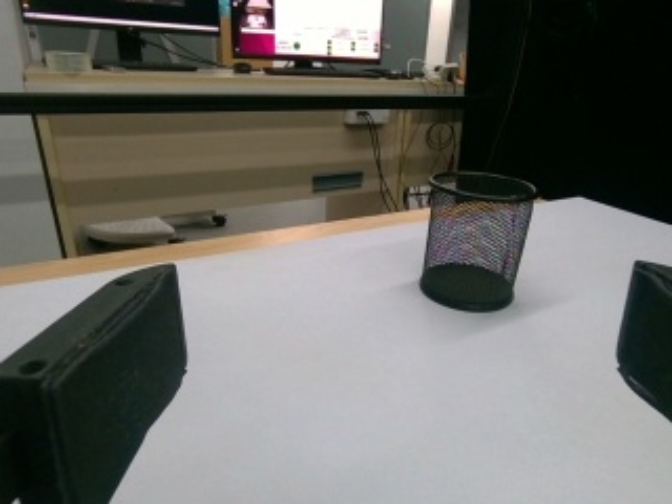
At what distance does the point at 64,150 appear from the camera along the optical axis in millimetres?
1274

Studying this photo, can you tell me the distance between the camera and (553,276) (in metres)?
0.441

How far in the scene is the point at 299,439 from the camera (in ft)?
0.793

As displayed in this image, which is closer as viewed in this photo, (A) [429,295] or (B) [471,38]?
(A) [429,295]

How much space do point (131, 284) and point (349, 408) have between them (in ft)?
0.676

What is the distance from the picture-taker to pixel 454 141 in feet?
6.147

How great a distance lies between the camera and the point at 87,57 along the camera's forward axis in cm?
123.0

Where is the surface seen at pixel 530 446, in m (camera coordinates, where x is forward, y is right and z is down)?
(0.240, 0.105, 0.105)

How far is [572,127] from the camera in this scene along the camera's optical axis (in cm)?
150.5

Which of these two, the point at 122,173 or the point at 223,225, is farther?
the point at 223,225

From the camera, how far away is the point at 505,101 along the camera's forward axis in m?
1.474

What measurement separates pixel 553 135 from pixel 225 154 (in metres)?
1.125

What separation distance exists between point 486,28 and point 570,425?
1.478m

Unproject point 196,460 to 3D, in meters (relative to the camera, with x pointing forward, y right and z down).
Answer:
(0.228, -0.069, 0.104)

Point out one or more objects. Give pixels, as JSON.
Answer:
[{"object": "mesh cup", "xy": [477, 242]}]

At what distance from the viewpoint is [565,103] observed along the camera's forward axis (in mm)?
1528

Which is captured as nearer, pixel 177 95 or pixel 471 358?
pixel 471 358

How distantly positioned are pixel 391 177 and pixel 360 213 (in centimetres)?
26.4
